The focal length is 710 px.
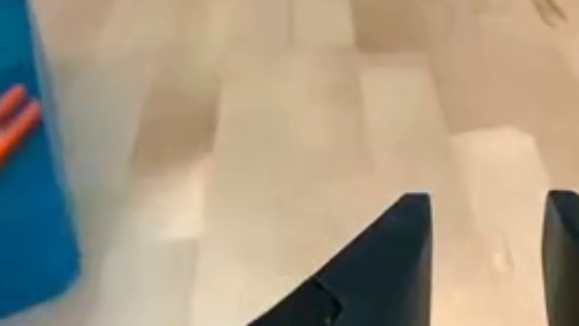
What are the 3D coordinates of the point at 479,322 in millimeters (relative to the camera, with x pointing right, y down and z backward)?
(85, 72, -314)

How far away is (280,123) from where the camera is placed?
1.465ft

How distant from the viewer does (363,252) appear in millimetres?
82

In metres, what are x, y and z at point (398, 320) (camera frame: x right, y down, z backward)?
(0.011, 0.015, -0.068)

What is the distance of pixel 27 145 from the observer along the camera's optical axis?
46.1 cm

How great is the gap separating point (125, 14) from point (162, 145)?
181 millimetres

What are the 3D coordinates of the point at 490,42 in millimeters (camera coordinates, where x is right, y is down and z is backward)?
(143, -85, -486)

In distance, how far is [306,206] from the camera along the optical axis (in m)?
0.387

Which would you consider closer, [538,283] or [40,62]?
[538,283]

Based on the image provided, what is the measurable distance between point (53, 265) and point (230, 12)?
273 millimetres

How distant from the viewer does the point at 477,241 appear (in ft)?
1.144

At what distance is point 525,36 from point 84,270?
12.63 inches

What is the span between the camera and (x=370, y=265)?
0.255 feet

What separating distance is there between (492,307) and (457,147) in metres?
0.113

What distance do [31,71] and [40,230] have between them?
219 millimetres

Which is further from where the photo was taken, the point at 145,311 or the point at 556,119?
the point at 556,119

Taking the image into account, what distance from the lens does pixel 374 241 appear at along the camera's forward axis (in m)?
0.085

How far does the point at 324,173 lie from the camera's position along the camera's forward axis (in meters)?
0.405

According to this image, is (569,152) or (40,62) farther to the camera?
(40,62)

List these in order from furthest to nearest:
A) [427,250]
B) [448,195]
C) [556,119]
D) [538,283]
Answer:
[556,119], [448,195], [538,283], [427,250]

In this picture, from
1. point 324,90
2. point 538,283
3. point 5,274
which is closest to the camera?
point 538,283

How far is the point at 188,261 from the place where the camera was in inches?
14.58
